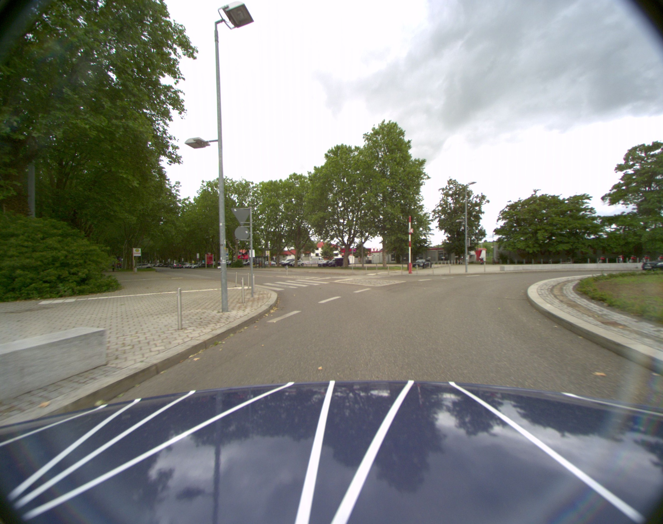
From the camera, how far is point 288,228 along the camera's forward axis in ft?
179

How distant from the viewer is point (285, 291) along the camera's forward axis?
43.5 ft

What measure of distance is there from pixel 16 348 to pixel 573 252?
49899mm

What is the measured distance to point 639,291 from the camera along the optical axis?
27.7 ft

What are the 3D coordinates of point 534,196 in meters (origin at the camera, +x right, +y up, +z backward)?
(32.16, 10.81, -37.03)

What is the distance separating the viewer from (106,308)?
27.3 feet

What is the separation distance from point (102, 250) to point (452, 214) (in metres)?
47.0

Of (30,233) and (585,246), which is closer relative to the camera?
(30,233)

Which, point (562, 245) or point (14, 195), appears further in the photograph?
point (562, 245)

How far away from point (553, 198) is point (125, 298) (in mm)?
53615

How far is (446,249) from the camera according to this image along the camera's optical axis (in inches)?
1785

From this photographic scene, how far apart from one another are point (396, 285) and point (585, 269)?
21532 millimetres

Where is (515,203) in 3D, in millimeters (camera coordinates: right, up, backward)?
(30357, 10215, -38665)

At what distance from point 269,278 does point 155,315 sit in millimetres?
15153

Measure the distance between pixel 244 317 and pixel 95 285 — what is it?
10063 mm

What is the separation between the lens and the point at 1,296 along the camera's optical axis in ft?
29.2

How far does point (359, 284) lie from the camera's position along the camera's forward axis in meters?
16.0

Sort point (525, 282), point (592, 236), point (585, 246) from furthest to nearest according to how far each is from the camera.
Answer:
point (585, 246) > point (592, 236) > point (525, 282)

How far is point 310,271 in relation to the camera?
108 ft

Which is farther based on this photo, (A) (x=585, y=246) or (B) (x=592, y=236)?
(A) (x=585, y=246)

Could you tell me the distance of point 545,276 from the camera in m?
18.2

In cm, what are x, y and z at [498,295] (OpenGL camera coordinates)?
(721, -136, -1015)

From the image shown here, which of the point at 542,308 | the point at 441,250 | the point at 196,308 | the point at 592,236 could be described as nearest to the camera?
the point at 542,308
